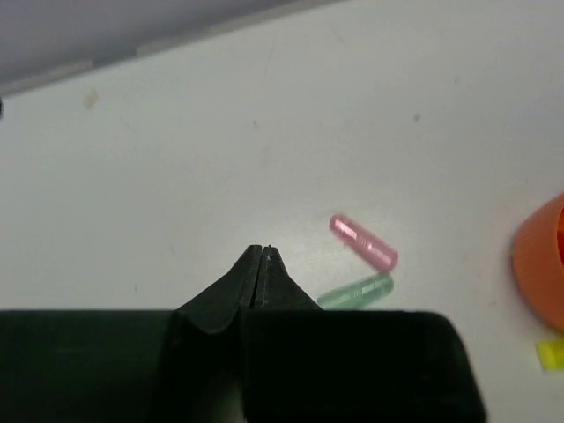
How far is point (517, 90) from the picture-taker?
42.2 centimetres

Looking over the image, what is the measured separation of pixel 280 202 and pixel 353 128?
0.134 metres

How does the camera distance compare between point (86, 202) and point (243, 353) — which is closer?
point (243, 353)

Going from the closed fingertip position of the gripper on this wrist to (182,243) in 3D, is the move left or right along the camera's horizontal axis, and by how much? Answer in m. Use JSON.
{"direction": "left", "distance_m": 0.109}

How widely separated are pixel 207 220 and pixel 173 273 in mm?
76

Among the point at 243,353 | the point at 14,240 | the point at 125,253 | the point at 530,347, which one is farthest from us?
the point at 14,240

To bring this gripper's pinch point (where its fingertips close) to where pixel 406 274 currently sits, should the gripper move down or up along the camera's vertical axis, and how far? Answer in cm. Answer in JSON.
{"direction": "down", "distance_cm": 4.9}

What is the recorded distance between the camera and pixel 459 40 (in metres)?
0.455

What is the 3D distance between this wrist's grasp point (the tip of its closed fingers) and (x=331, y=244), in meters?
0.262

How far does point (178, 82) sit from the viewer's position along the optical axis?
1.658ft

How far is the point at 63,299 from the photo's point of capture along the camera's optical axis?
0.431 meters

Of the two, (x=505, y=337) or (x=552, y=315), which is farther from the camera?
(x=505, y=337)

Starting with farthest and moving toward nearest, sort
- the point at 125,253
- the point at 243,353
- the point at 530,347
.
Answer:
the point at 125,253, the point at 530,347, the point at 243,353

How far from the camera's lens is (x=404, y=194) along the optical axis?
405 millimetres

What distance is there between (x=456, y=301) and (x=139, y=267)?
366mm

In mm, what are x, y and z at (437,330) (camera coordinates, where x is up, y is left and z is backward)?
(-11, -16, -33)

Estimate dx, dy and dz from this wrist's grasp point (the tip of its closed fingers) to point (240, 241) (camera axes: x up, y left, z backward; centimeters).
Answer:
(-1.5, 3.7, -26.9)

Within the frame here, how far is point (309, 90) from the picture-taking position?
1.532ft

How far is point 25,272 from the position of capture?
45.0 centimetres

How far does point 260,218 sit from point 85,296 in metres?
0.240

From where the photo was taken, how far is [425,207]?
39.7 cm

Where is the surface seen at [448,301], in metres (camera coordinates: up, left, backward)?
(-0.092, -0.183, -0.364)

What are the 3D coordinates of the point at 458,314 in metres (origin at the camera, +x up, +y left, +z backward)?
(-0.104, -0.192, -0.359)

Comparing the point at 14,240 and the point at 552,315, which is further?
the point at 14,240

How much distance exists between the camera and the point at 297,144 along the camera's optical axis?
446 mm

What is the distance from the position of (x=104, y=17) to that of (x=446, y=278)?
578 millimetres
